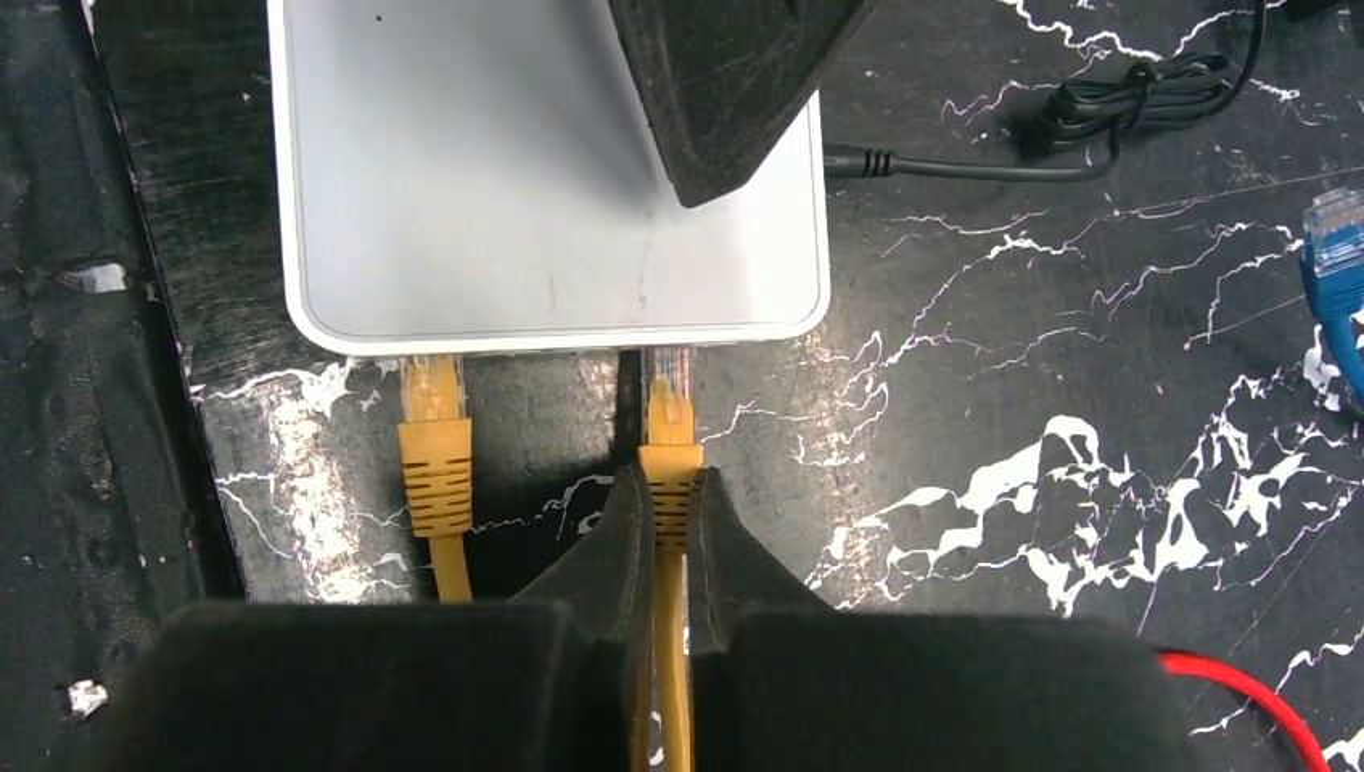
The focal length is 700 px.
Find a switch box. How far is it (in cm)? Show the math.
Pixel: (483, 193)
Endpoints: (278, 179), (823, 165)
Apparent size = √((823 − 278)² + (179 − 165)²) = 545 px
Actual size ≈ 10.2 cm
Depth = focal length × actual size ÷ apparent size = 700 × 10.2 ÷ 545 = 13.1 cm
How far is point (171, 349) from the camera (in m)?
0.132
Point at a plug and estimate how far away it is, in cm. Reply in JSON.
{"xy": [665, 422], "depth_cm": 14.5}
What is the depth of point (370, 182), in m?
0.119
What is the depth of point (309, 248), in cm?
11.6
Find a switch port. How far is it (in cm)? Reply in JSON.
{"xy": [668, 348], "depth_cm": 14.5}
